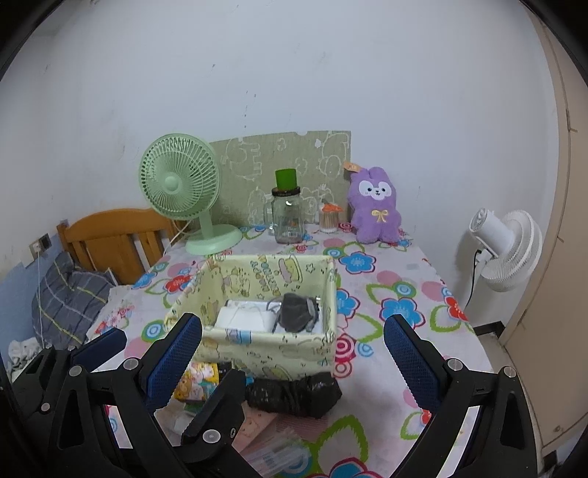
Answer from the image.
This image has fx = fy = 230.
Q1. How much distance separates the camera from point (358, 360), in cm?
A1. That's 27.2 centimeters.

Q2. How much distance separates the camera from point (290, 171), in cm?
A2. That's 52.3 centimeters.

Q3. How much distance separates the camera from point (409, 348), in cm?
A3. That's 8.1 centimeters.

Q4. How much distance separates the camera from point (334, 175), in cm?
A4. That's 63.9 centimeters.

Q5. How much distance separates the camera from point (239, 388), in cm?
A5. That's 9.4 centimeters.

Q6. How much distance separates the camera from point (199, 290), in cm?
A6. That's 30.4 centimeters.

